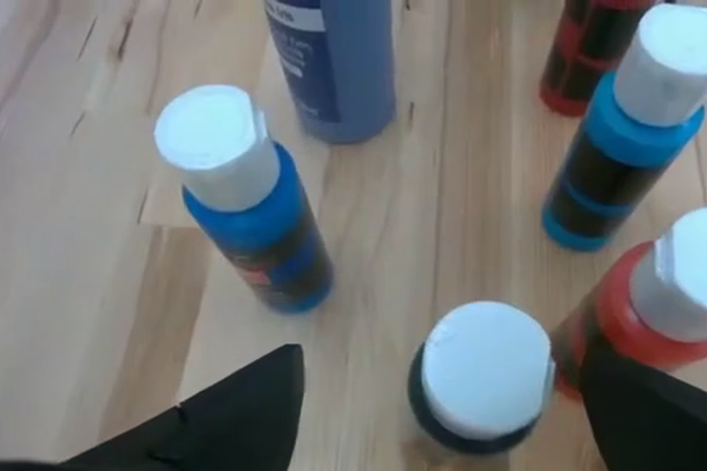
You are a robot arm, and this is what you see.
**how far left or right do the fingers have to go to be in line with the light-blue bottle at (637, 123)
Tell me briefly.**
Should be 2.3 inches to the right.

**how far left or right do the fingers have to go to be in line with the white cap
Tell me briefly.**
Should be 0.2 inches to the right.

**how far left or right do the fingers have to go to be in line with the red bottle at (675, 299)
Tell me briefly.**
Should be 1.9 inches to the right.

**how far left or right do the fingers have to go to be in line with the tall blue bottle at (332, 63)
Tell me briefly.**
Should be 1.6 inches to the left.

**If I want the jaws centered on the red bottle at (675, 299) vertically in the wrist view, how far up or down do I go? Tell me briefly.**
Jog 0.5 inches up.

